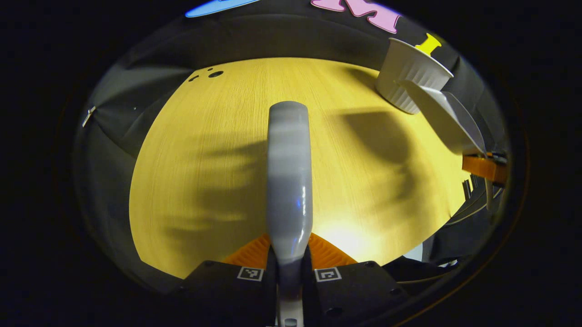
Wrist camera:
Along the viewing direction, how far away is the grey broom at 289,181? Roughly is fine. 10 centimetres.
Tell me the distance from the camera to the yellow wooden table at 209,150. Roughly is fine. 22 centimetres.
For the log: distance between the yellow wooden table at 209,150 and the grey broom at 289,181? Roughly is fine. 18 centimetres.
